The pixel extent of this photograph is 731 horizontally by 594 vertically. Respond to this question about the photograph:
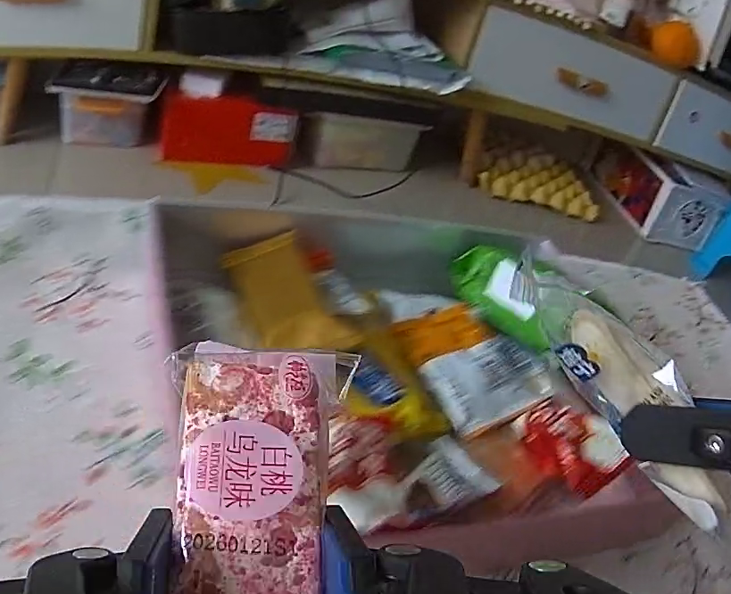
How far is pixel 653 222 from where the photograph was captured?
1415 mm

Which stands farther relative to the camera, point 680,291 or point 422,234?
point 680,291

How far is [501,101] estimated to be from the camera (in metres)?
1.175

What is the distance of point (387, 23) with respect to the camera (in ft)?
3.512

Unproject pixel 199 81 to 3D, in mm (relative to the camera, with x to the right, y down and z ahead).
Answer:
(-261, -361, 1037)

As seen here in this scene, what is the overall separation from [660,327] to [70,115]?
0.956 m

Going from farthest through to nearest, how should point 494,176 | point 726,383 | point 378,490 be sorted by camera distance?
point 494,176 → point 726,383 → point 378,490

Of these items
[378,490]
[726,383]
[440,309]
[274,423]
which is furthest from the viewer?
[726,383]

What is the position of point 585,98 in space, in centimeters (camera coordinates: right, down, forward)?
(43.8, -38.8, 121.0)

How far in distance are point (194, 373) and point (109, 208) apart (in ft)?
0.833

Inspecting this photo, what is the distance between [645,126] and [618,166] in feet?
0.815

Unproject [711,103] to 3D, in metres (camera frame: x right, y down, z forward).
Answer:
(0.768, -0.430, 1.270)

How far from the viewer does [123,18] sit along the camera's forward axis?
35.82 inches

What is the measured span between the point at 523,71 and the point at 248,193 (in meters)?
0.546

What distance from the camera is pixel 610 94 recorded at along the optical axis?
1216 mm

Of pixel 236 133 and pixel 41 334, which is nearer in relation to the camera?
pixel 41 334

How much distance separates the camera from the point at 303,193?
43.57 inches

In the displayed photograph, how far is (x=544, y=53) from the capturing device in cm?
112.7

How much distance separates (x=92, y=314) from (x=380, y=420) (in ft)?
0.479

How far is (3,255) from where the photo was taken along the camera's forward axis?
1.010 ft

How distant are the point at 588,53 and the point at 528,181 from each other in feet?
1.030

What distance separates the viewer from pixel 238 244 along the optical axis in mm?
342

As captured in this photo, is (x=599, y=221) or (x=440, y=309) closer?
(x=440, y=309)
